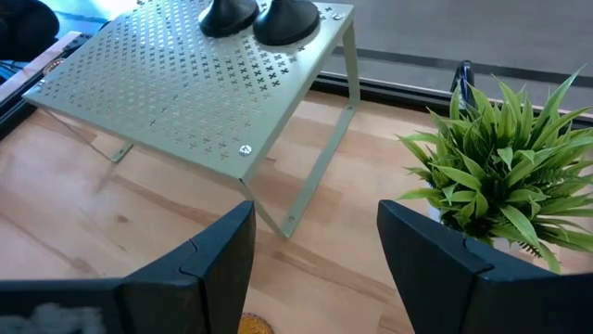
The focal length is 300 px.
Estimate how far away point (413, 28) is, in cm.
177.0
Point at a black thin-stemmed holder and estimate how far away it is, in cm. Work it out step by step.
Position in the image: (287, 22)
Edges: (254, 22), (319, 22)
Apparent size = 319 - 254 = 65 px
Real size: about 6.4 cm
Distance from the camera = focal length * real size / apparent size = 300 * 6.4 / 65 = 29.5 cm
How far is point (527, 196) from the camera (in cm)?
16.5
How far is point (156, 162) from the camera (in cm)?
42.9
